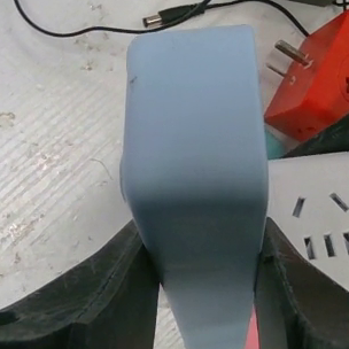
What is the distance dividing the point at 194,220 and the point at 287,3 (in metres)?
0.23

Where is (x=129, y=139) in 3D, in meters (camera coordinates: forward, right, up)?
(0.098, -0.009, 0.007)

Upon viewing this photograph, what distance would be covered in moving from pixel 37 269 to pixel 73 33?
0.13m

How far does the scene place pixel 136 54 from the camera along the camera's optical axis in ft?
0.36

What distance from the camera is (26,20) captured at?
0.895 feet

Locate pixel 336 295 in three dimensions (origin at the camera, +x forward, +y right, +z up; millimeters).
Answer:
(83, 28, -21)

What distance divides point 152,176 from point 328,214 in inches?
3.26

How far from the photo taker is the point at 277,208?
0.525 feet

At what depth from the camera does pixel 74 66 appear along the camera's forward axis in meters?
0.28

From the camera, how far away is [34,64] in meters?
0.27

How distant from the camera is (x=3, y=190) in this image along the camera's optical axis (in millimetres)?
271

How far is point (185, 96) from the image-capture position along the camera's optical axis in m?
0.10

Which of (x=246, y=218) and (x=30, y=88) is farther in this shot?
(x=30, y=88)

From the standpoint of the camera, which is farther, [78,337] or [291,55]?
[291,55]

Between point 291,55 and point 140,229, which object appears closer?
point 140,229

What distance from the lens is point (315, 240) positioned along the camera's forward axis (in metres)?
0.15

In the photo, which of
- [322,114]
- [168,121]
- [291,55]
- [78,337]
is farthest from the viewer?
[291,55]

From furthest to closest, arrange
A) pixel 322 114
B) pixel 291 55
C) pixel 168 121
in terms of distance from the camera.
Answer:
pixel 291 55, pixel 322 114, pixel 168 121

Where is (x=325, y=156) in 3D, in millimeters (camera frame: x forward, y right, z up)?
(168, 53, 6)

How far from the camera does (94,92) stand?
27.9cm

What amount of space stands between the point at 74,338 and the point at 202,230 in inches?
1.58

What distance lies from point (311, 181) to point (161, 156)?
84 mm

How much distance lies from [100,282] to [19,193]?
0.19m
